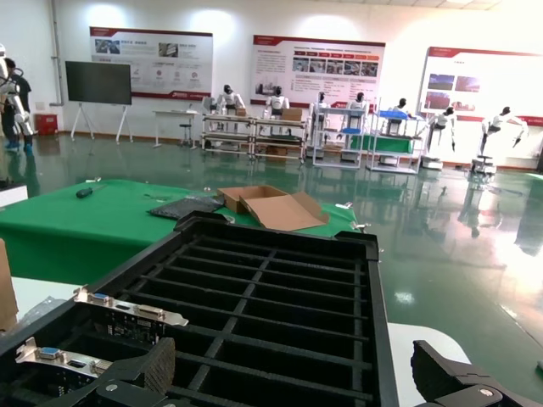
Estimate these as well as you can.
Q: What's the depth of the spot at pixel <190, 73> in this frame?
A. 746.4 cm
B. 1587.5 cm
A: A.
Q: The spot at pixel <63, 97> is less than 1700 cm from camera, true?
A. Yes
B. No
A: A.
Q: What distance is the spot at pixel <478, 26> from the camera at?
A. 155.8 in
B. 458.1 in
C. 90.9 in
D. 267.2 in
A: D.
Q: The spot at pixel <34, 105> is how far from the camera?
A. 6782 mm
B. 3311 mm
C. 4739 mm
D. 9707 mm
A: A.
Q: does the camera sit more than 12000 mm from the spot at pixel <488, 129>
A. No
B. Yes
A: A.
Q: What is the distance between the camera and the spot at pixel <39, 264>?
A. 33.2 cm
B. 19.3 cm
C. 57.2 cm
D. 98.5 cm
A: D.
